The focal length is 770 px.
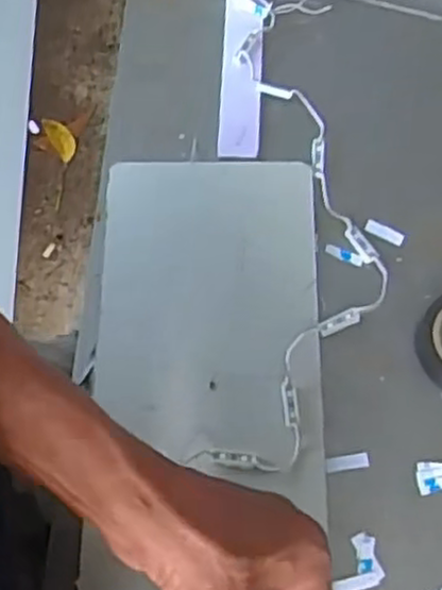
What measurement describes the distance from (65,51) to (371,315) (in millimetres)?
1167

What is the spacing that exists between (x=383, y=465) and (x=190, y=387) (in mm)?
121

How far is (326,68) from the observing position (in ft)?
1.800

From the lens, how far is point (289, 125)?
533 mm

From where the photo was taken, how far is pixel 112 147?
52.8 cm

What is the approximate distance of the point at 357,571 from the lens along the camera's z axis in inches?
17.89

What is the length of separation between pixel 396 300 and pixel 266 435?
120 mm

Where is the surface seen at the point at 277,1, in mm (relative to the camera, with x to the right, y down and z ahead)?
(43, -221, 563)

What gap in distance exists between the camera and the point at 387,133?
538mm

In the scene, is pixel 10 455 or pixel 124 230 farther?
pixel 124 230

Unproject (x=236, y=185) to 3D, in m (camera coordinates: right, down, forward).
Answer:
(0.010, -0.076, 0.527)

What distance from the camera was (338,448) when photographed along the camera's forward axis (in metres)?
0.475

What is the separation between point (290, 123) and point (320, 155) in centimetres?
3.2

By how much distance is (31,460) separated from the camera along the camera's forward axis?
13.31 inches

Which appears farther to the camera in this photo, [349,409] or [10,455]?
[349,409]

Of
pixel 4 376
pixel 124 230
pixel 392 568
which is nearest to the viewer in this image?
pixel 4 376

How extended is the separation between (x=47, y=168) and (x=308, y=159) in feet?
3.134

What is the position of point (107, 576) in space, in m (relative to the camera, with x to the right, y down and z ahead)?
(-0.064, 0.155, 0.448)

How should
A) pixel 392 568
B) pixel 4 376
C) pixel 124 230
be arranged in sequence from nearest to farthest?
pixel 4 376 < pixel 392 568 < pixel 124 230

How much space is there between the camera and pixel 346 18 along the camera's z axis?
0.568m

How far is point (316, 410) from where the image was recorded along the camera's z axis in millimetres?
479

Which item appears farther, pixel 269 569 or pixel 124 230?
pixel 124 230

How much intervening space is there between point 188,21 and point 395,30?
154mm
